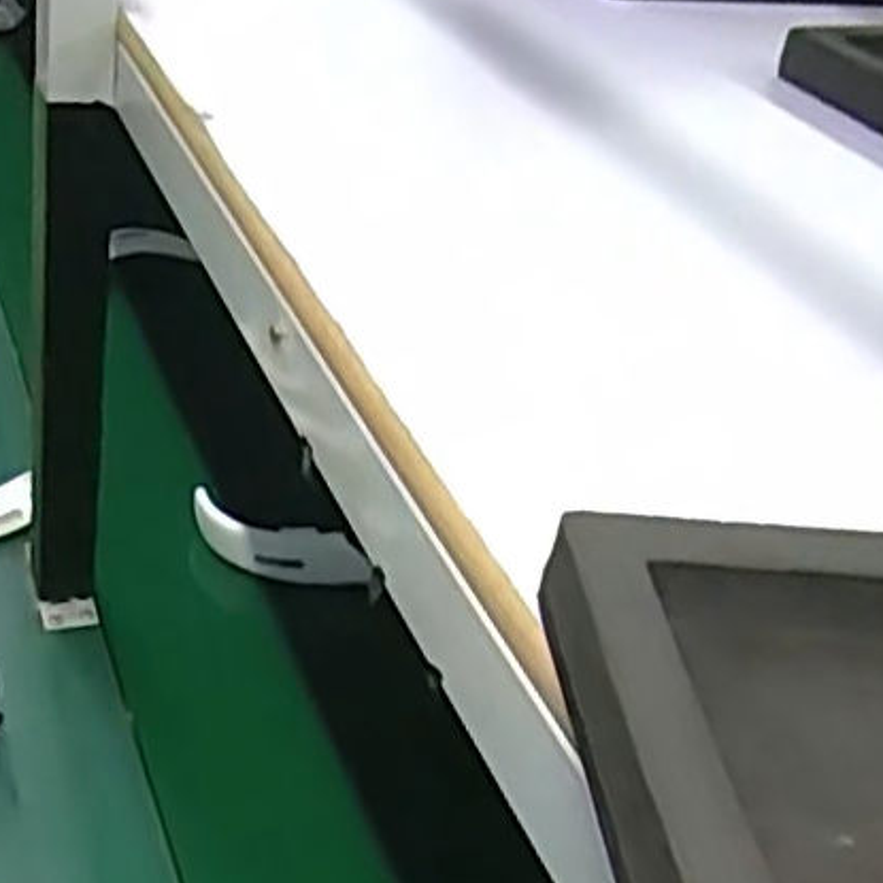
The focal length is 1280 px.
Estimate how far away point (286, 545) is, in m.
1.034
